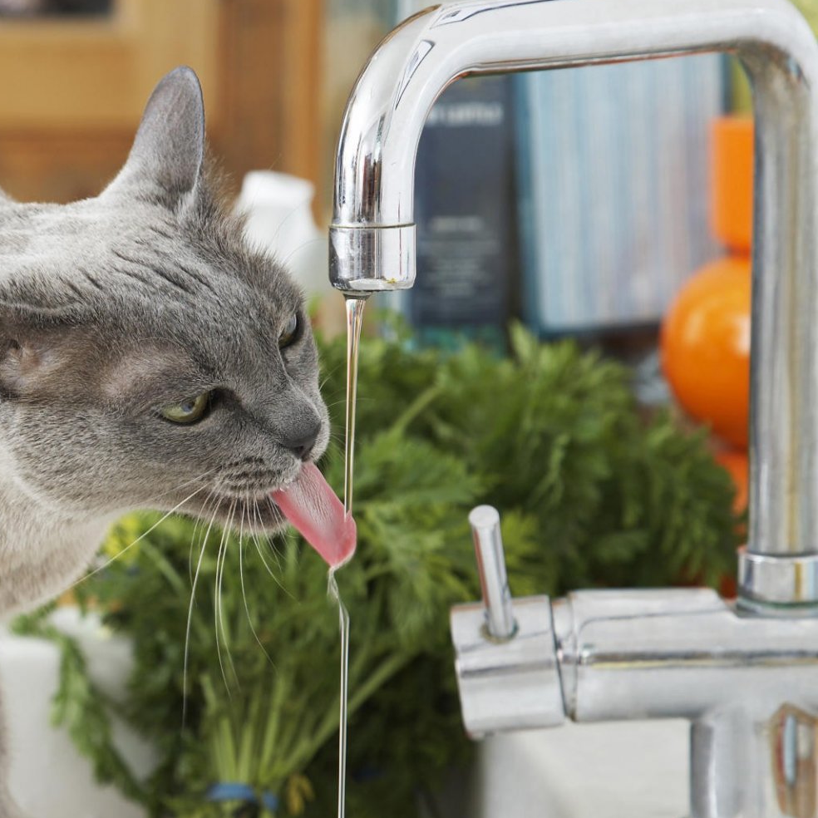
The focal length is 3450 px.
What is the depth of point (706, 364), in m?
1.46
